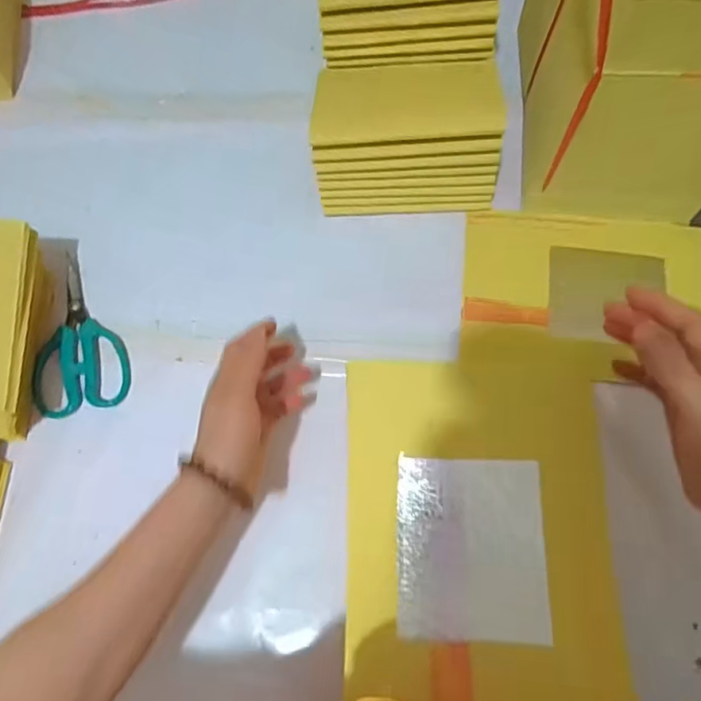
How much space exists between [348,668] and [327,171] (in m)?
0.391

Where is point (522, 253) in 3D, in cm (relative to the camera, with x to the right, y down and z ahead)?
(15.9, -9.0, 53.6)

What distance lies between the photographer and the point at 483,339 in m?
0.507

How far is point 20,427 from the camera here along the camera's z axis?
50.2 centimetres

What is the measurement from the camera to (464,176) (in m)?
0.522

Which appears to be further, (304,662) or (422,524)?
(304,662)

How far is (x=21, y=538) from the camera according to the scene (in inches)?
18.94

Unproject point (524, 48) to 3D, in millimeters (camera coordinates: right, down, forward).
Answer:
(189, -328, 628)

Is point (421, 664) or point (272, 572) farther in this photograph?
point (272, 572)

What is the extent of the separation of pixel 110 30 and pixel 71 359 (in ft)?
1.427

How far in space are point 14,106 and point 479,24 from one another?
501 millimetres

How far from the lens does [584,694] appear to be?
1.048ft

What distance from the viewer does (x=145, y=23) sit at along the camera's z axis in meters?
0.724

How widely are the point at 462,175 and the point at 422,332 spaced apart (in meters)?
0.147

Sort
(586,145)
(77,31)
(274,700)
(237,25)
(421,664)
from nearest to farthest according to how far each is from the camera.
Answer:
(421,664), (274,700), (586,145), (77,31), (237,25)

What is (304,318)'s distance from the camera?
527 millimetres

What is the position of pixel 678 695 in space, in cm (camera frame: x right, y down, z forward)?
(23.9, 25.1, 42.1)

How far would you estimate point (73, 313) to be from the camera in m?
0.537

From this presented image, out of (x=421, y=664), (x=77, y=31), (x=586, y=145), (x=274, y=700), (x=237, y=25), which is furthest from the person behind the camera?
(x=237, y=25)

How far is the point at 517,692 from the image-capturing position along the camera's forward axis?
1.049ft

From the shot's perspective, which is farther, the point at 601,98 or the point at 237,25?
the point at 237,25

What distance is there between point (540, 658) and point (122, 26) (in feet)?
2.584

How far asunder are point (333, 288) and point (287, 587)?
0.846 ft
